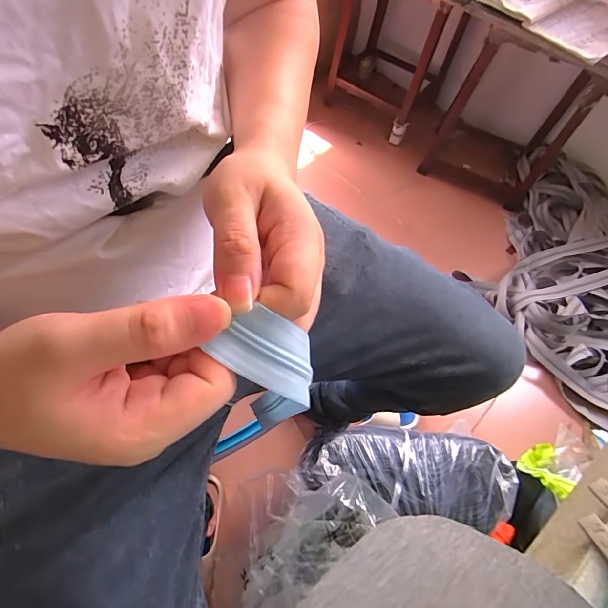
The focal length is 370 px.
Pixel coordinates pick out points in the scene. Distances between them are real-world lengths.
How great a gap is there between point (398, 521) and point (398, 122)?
1.24 metres

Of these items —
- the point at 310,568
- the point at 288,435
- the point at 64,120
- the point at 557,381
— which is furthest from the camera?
the point at 557,381

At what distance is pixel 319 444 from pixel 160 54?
0.74 m

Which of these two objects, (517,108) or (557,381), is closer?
(557,381)

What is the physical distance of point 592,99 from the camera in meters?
0.86

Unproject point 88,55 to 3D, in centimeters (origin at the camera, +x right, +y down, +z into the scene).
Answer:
(-11.9, -13.7, 18.5)

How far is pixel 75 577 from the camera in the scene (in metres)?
0.29

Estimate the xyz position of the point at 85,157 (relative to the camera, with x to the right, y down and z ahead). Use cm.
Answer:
(-13.4, -9.1, 21.1)

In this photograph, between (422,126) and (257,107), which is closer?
(257,107)

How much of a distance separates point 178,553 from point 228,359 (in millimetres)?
264

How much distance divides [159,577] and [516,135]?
148.4 cm

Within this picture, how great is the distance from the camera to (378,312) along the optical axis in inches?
15.99

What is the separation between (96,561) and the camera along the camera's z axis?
0.973 ft

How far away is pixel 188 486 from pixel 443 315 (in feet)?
1.02

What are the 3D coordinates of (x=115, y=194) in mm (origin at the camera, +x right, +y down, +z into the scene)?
(-128, -75, 236)

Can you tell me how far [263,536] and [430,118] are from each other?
1336mm

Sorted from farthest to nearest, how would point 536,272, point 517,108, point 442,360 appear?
point 517,108
point 536,272
point 442,360

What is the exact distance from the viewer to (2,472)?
0.973ft

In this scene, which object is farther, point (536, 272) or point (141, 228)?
point (536, 272)

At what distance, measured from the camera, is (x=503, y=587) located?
0.18 metres

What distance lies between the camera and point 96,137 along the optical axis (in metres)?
0.21

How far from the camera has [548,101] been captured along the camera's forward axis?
1.09 metres

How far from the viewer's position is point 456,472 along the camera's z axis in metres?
0.80
